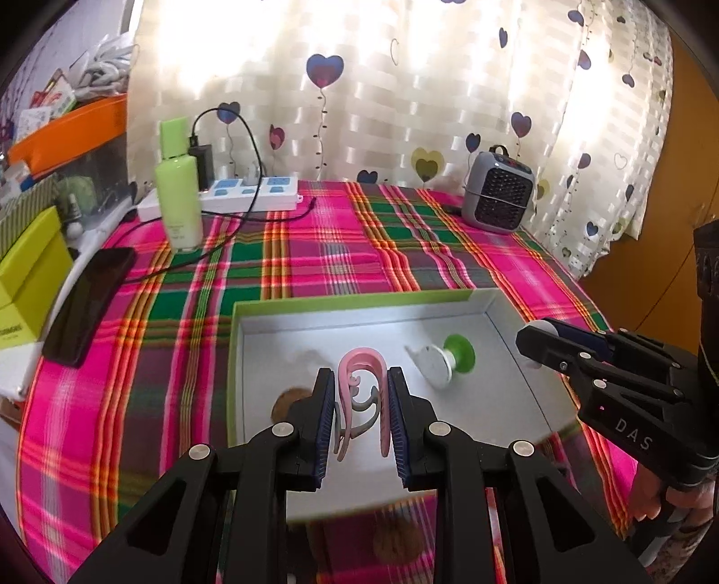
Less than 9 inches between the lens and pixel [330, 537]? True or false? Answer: true
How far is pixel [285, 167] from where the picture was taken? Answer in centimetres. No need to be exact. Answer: 45 centimetres
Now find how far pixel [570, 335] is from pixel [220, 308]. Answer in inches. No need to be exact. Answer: 11 inches
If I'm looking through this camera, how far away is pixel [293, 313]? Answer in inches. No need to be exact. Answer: 8 inches
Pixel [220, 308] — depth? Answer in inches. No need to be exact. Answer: 9 inches
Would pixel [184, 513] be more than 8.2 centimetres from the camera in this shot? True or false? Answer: false
